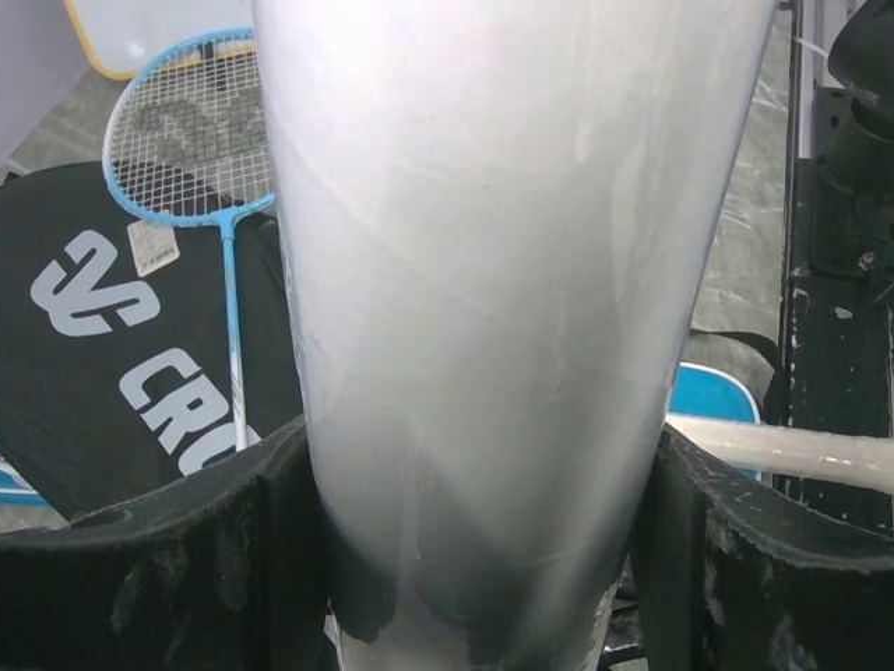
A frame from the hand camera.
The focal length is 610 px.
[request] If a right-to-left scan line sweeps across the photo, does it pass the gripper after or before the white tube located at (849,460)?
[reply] after
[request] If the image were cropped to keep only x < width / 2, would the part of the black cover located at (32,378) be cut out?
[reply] no
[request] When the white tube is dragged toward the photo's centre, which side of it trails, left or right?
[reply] right
